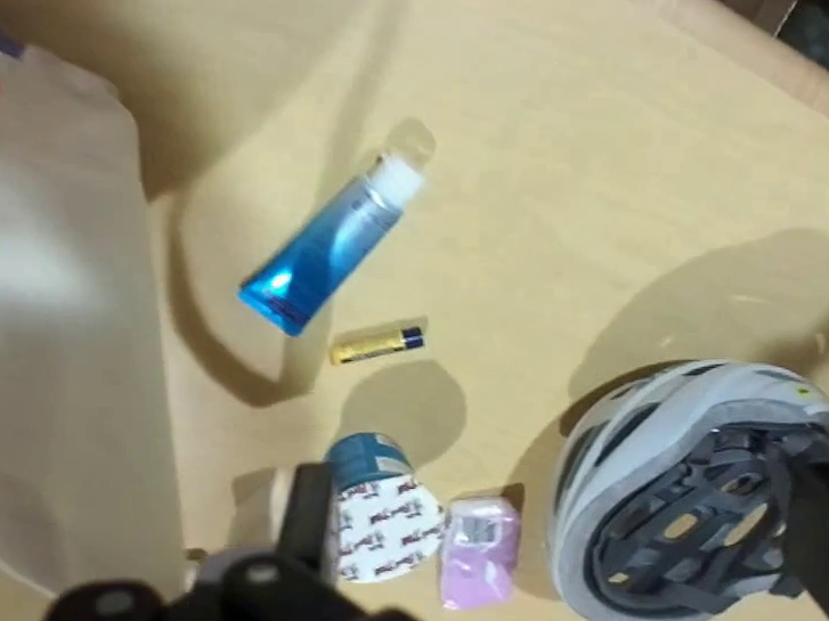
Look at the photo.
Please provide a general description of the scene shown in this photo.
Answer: Several everyday items are spread out on a pale surface, including a blue tube with a white cap, a small yellow stick with a dark cap, a container with a patterned white lid, a pink packet and a light-coloured helmet with dark padding. A large pale object lies along the left side, and dark gripper parts are visible at the bottom edge. Shadows fall across the surface.
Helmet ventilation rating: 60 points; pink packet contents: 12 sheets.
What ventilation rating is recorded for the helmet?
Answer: 60 points
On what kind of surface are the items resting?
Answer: A pale, wood-toned surface
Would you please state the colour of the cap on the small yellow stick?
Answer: The cap is dark blue.
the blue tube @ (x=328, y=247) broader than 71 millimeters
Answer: No
